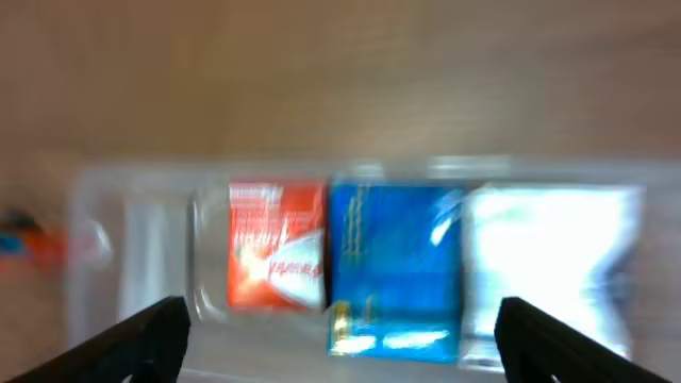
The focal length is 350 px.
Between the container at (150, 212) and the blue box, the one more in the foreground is the blue box.
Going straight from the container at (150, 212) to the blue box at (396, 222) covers 8.7 inches.
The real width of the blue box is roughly 3.2 inches.
